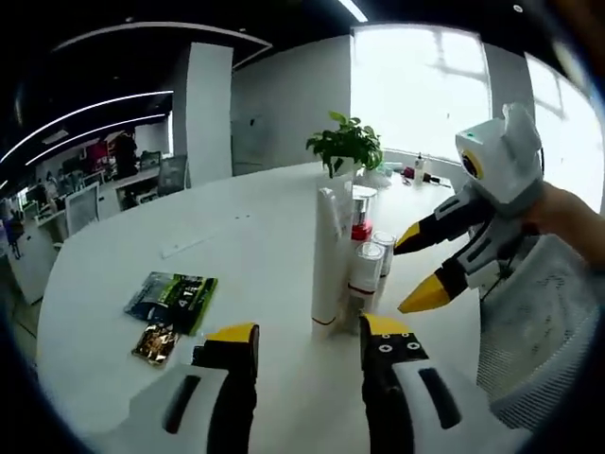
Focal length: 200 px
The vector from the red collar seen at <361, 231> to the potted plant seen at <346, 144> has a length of 80.0 cm.
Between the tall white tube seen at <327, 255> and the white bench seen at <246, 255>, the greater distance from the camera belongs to the white bench.
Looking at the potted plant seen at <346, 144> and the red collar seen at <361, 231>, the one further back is the potted plant.
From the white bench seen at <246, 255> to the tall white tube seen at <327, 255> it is 25.9 cm.
